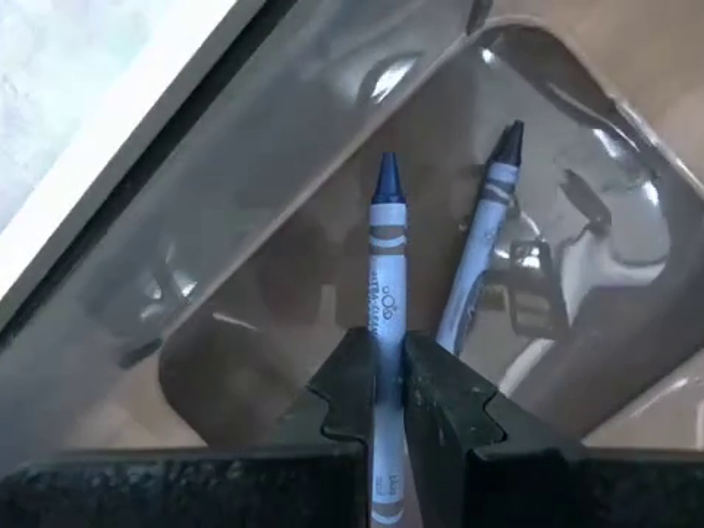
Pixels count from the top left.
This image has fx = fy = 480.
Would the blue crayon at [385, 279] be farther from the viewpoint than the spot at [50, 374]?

No.

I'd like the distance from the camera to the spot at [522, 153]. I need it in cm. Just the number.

14.5

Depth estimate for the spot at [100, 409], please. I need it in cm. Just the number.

17.0

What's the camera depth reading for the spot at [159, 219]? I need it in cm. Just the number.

15.5

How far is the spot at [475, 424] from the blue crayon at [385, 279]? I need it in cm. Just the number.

3.9

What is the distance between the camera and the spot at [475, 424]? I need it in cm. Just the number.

6.5

